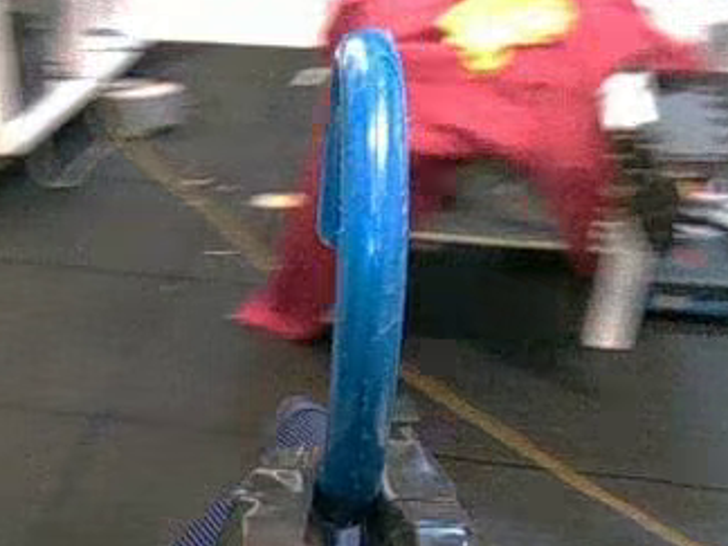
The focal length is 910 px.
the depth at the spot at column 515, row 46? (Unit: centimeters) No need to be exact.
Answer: ~139 cm
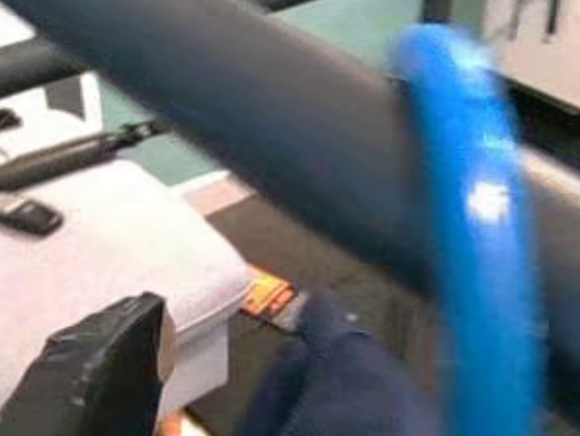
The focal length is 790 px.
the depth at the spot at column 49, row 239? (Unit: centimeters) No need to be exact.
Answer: ~95 cm
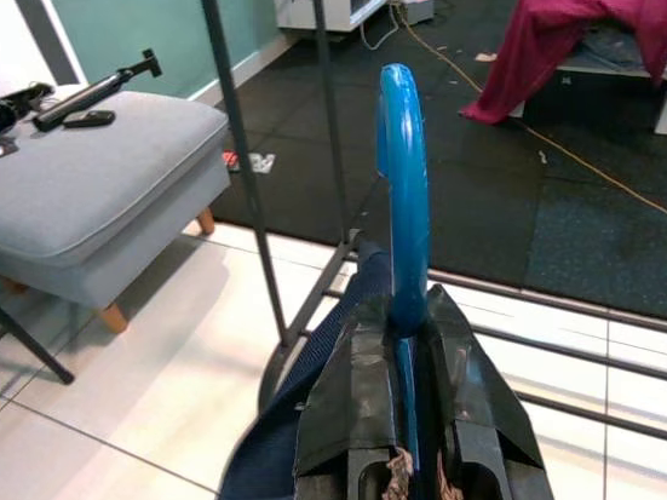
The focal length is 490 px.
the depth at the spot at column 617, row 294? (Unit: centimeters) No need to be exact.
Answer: ~103 cm
